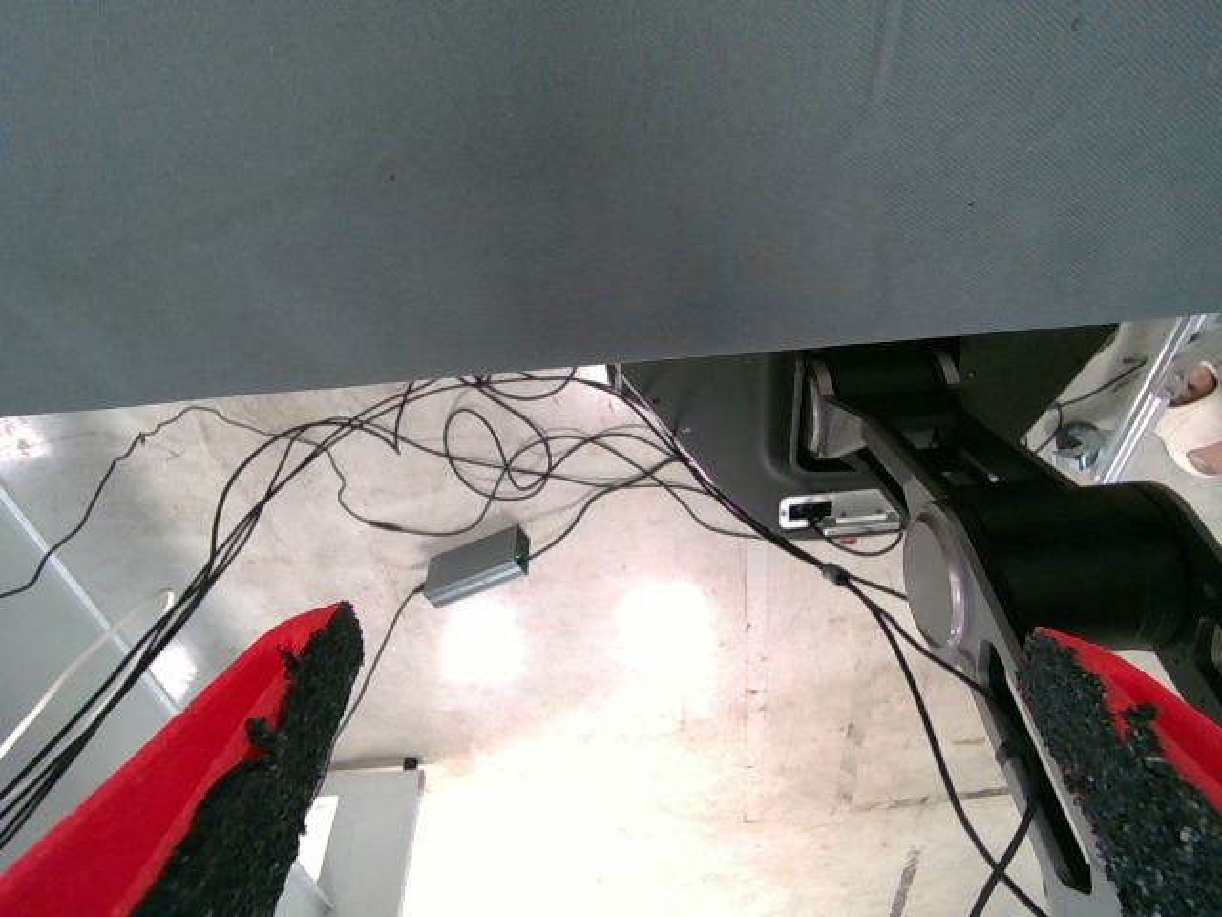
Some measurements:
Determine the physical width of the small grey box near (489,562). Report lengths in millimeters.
Probably around 96mm.
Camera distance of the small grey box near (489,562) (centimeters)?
Close to 140.3cm.
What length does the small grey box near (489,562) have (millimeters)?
Best guess, 212mm.
